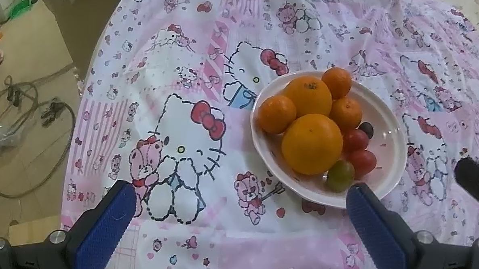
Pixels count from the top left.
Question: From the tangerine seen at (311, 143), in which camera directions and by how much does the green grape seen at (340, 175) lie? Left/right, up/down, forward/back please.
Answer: Right 3.5 centimeters / down 3.4 centimeters / forward 0.4 centimeters.

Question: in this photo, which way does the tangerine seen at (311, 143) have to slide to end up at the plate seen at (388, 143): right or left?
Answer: Right.

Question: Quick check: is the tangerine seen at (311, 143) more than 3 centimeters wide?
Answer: Yes.

